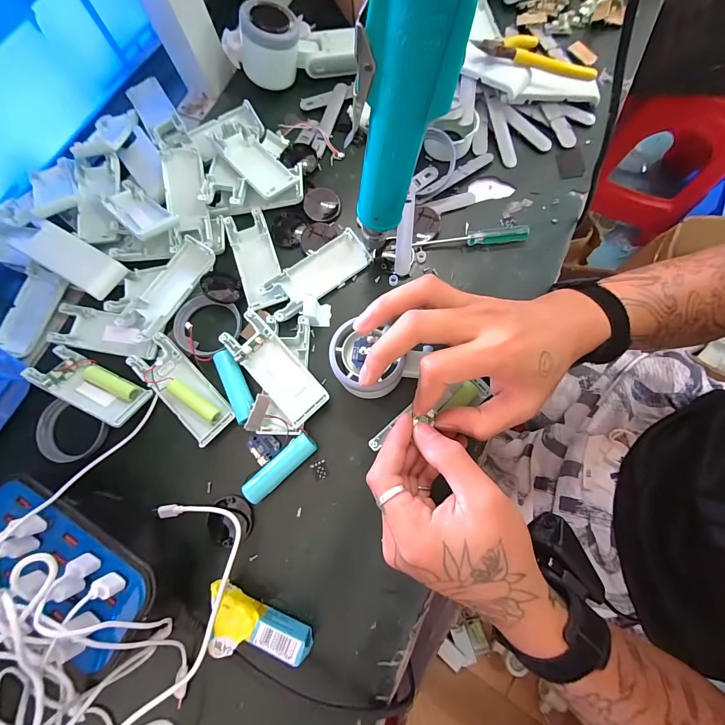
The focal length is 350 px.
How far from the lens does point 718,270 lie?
30.0cm

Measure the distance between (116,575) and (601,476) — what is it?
1.613 ft

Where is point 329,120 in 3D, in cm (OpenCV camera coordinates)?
(-3.6, -26.1, 37.2)

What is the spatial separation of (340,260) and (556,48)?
34.3cm

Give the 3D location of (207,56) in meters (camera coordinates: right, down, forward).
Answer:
(-0.162, -0.321, 0.362)

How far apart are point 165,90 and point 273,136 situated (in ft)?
0.545

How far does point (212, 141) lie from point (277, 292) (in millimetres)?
174

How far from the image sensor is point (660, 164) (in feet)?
3.785

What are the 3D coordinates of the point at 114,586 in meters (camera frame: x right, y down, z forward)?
(-0.158, 0.143, 0.220)

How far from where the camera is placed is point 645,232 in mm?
1088

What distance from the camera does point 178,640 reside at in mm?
255

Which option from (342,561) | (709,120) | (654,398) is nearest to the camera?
(342,561)

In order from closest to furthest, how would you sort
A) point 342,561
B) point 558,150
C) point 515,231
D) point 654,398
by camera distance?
point 342,561
point 515,231
point 558,150
point 654,398

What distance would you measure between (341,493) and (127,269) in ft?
0.948

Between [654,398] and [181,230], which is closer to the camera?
[181,230]

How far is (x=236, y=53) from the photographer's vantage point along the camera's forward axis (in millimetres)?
386

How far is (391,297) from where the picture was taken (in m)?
0.228

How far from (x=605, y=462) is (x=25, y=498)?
566 millimetres

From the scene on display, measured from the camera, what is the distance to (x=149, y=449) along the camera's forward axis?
1.052 ft

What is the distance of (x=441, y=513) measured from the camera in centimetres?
21.5

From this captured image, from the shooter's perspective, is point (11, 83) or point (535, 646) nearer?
point (535, 646)

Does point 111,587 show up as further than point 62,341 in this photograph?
No

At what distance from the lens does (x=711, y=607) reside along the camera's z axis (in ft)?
1.021
